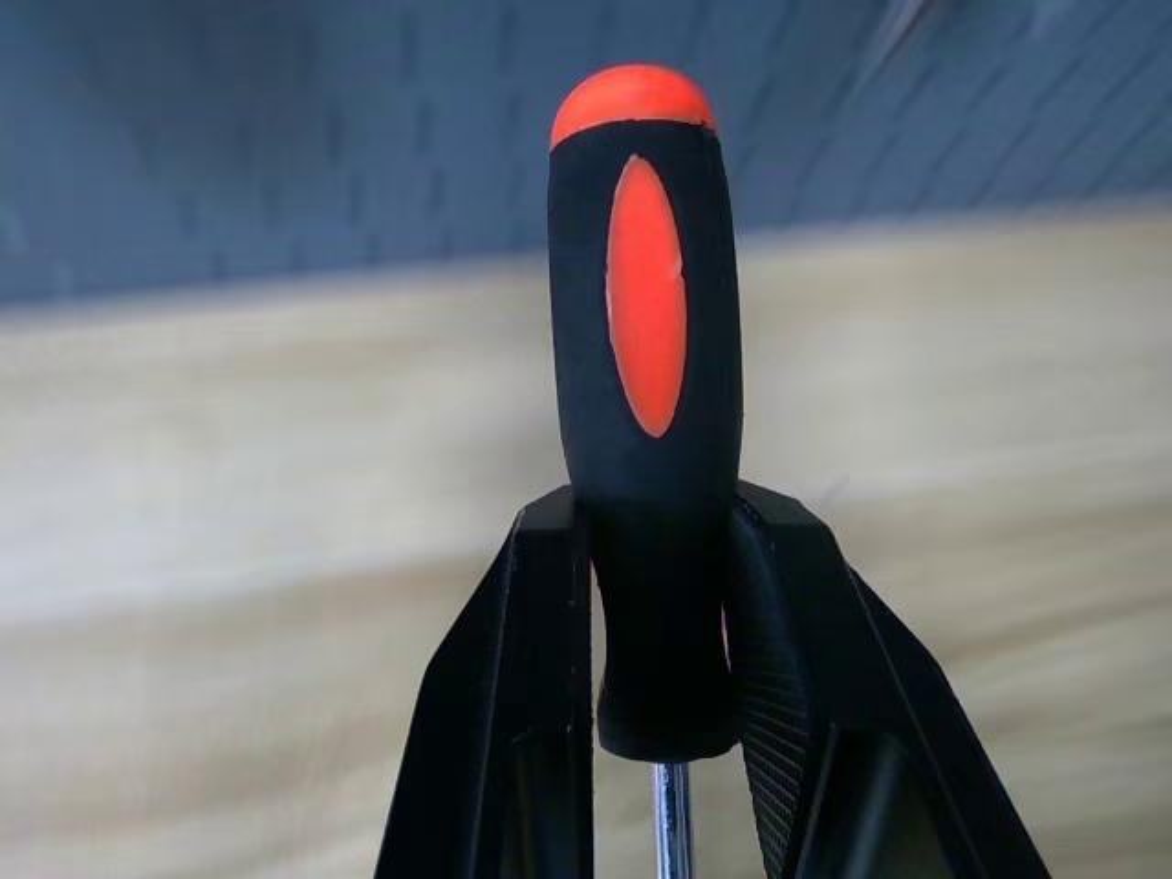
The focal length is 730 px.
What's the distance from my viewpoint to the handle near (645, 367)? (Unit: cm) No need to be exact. It's about 9 centimetres away.
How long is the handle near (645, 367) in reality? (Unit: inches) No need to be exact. I'd say 3 inches.
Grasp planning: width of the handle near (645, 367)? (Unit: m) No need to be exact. Probably around 0.02 metres.
